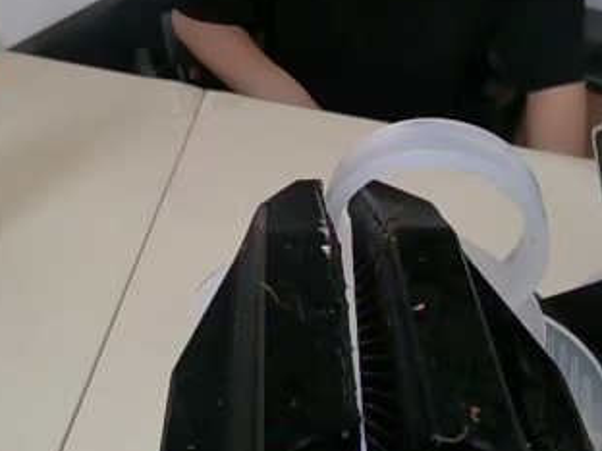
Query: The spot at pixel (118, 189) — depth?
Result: 526 mm
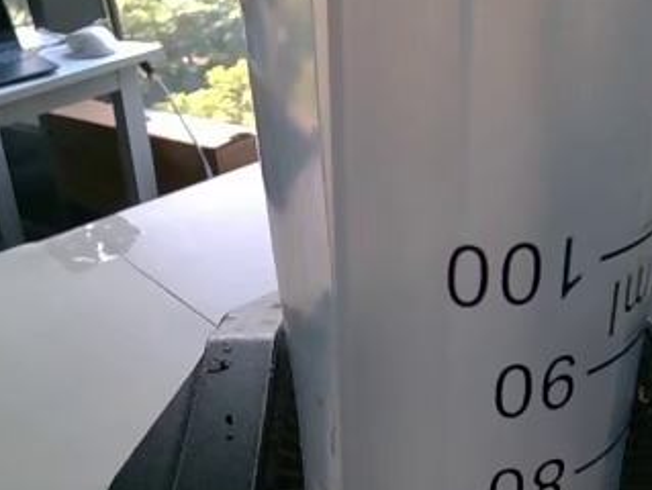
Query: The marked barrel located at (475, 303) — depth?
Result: 63 mm
